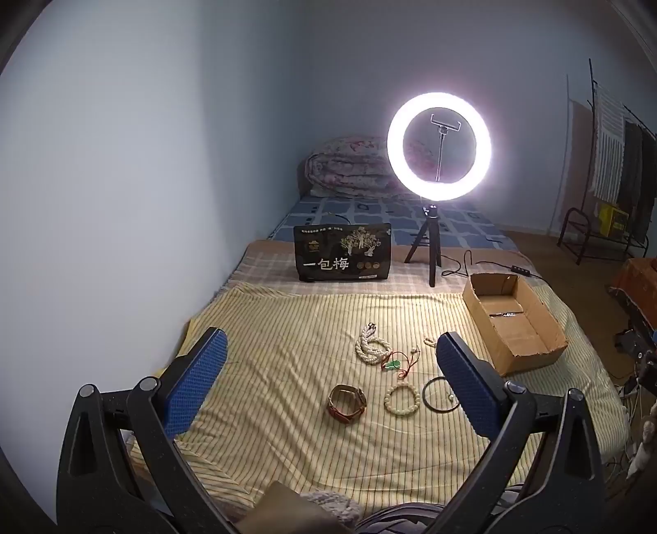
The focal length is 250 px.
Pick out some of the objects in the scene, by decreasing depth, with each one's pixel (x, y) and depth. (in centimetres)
- black package bag: [331, 252], 61.7 cm
- ring light: [435, 191], 55.3 cm
- pearl necklace: [370, 355], 43.5 cm
- cardboard box: [519, 333], 42.7 cm
- brown leather bracelet: [359, 395], 34.6 cm

